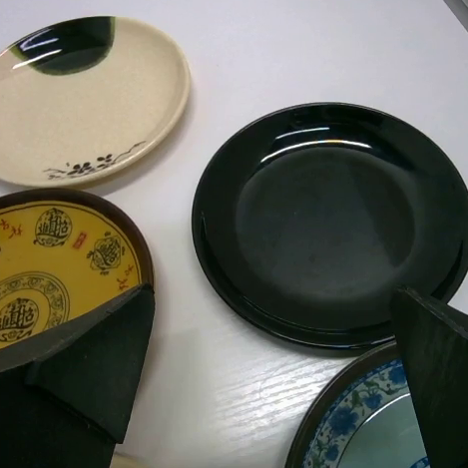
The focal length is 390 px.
**Question:** Do you know how far the fingertips are from the black plate at 328,207, in cm? Roughly is fine. Answer in JSON.
**Answer:** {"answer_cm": 10}

**Question:** Need the left-right offset of the amber-yellow plate at 43,256 wrt the fingertips. In cm, please. Roughly is fine. Answer in JSON. Use signs: + is right.
**Answer:** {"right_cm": -13}

**Question:** How far ahead of the fingertips, along the gripper's axis, is the cream plate at 83,95, in cm? Roughly is fine. Answer in JSON.
**Answer:** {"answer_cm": 18}

